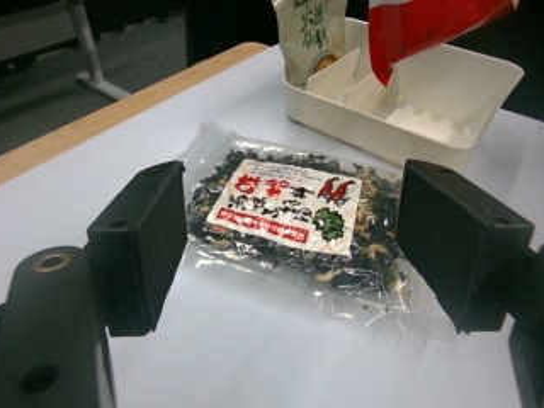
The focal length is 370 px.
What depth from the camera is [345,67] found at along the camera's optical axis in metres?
0.473

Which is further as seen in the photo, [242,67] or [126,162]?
[242,67]

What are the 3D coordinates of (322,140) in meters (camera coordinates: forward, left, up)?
(0.439, -0.059, 0.076)

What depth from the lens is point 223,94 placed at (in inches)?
20.06

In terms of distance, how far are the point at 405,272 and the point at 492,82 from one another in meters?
0.271

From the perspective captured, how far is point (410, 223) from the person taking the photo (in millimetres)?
104

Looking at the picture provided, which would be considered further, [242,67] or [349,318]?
[242,67]

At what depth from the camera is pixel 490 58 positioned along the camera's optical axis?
40.7 centimetres

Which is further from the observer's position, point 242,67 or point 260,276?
point 242,67

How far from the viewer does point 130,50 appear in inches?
85.63

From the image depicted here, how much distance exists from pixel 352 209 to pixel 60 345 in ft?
0.945

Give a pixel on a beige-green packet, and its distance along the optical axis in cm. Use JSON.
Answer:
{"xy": [310, 39], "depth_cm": 43.6}

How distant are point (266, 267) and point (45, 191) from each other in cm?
23.3

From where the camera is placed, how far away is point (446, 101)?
458 mm

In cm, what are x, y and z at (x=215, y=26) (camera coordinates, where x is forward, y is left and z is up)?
(149.7, 23.2, 72.4)

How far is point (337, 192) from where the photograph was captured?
1.109 feet

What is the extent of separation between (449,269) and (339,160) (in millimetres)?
311

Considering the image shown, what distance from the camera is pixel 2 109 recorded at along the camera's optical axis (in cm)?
164.4
